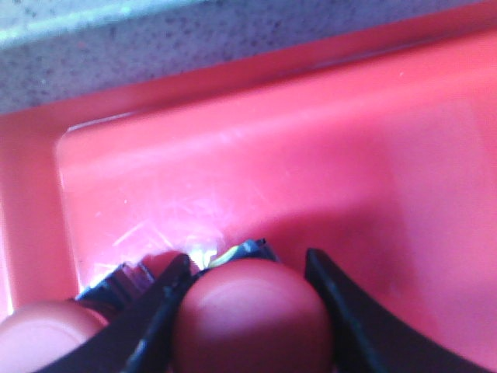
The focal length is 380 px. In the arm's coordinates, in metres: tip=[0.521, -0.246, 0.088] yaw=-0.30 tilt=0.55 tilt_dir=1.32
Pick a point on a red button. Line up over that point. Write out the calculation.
Red button: pixel (253, 318)
Spot straight below the gripper: (255, 282)
Offset right in the picture ~ 0.001 m
Offset up in the picture ~ -0.005 m
Picture right, in the arm's axes = (cos(yaw), sin(yaw)) = (cos(-0.30), sin(-0.30)) = (0.955, -0.296)
Picture up, in the arm's axes = (-sin(yaw), cos(yaw)) = (0.296, 0.955)
Move = offset right * picture right + offset up * picture up = 0.001 * (0.955, -0.296) + (-0.005) * (0.296, 0.955) = (-0.001, -0.005) m
New position = tip + move = (0.521, -0.246) + (-0.001, -0.005) = (0.520, -0.251) m
Length of the move = sqrt((-0.001)**2 + (-0.005)**2) = 0.005 m
Lined up before the move (within 0.02 m)? 0.005 < 0.02, so yes
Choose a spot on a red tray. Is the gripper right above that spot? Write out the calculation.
Red tray: pixel (311, 147)
Spot straight below the gripper: (255, 282)
Offset right in the picture ~ 0.026 m
Offset up in the picture ~ 0.056 m
Picture right, in the arm's axes = (cos(yaw), sin(yaw)) = (cos(-0.30), sin(-0.30)) = (0.955, -0.296)
Picture up, in the arm's axes = (-sin(yaw), cos(yaw)) = (0.296, 0.955)
Move = offset right * picture right + offset up * picture up = 0.026 * (0.955, -0.296) + 0.056 * (0.296, 0.955) = (0.041, 0.046) m
New position = tip + move = (0.521, -0.246) + (0.041, 0.046) = (0.562, -0.200) m
Length of the move = sqrt(0.041**2 + 0.046**2) = 0.062 m
Lined up (within 0.02 m)? 0.062 >= 0.02, so no
